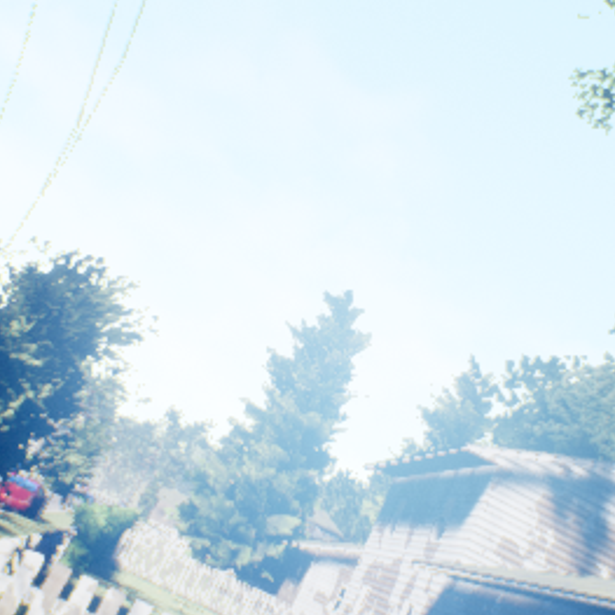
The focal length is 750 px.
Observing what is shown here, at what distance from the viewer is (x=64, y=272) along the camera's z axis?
17638 mm

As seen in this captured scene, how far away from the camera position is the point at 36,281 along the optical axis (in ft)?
59.5

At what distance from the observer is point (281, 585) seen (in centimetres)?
4707

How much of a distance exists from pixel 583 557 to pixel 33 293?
1670 centimetres

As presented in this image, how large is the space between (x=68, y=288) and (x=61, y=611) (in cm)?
1114

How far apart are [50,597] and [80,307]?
37.0ft

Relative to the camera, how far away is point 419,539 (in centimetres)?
2463

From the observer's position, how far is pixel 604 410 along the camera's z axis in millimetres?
36614

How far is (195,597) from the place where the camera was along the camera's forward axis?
3230 centimetres

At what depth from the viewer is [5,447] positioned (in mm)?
17213

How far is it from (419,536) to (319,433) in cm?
2511

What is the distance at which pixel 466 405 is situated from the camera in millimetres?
50453

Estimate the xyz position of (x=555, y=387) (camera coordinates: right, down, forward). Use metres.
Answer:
(13.00, 4.22, 38.22)

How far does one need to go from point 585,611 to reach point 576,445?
25.1 metres

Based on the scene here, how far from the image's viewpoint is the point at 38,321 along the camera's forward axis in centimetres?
1755

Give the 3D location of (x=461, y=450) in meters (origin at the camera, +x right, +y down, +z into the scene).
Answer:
(4.54, 4.19, 21.44)

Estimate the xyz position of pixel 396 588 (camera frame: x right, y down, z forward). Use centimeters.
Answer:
(300, 934, 2442)

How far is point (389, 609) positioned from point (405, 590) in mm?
1090
